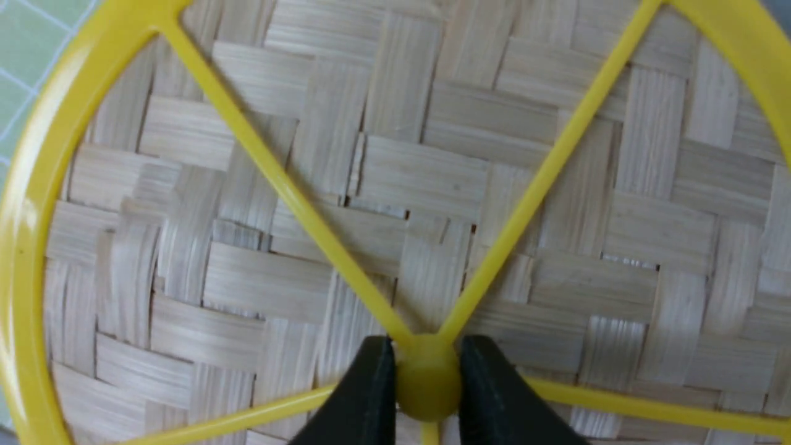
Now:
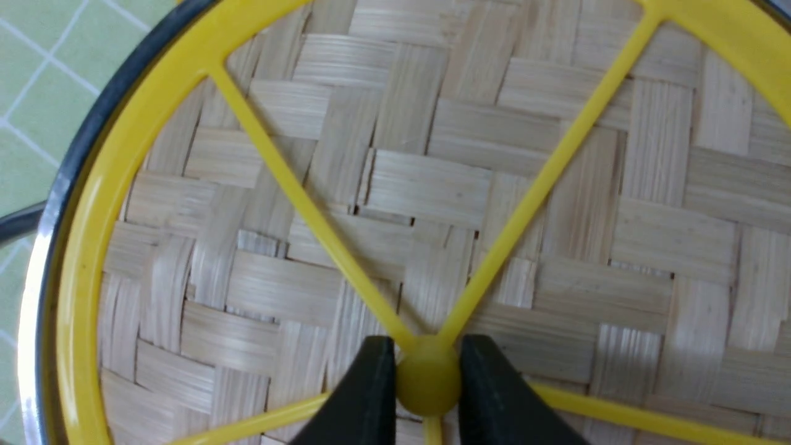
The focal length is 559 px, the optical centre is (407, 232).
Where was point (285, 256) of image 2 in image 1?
[269, 249]
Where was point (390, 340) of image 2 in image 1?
on the gripper
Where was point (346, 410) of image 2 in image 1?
on the gripper
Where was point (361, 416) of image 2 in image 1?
on the gripper
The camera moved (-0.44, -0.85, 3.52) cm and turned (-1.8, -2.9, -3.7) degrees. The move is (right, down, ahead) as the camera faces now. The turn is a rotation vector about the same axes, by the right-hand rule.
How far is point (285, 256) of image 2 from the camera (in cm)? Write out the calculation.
Match in image 1: (269, 249)
Lens distortion: small
With the camera's turn undone = (269, 249) rotated by (1.8, 2.9, 3.7) degrees = (298, 223)
Shift in y = 223 - 256 = -33 px
Pixels from centre = 223 - 232 = -9 px
Depth = (focal length * move down - pixels from centre * move ahead) / shift = (559 * (-0.85) - (-9) * 3.52) / (-33) = (-475.15 - (-31.68)) / (-33) = -443.47 / (-33) = 13.4 cm
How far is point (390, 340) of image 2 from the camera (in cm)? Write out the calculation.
Match in image 1: it moves with the camera, so can't triangulate
Estimated depth ~ 11.2 cm
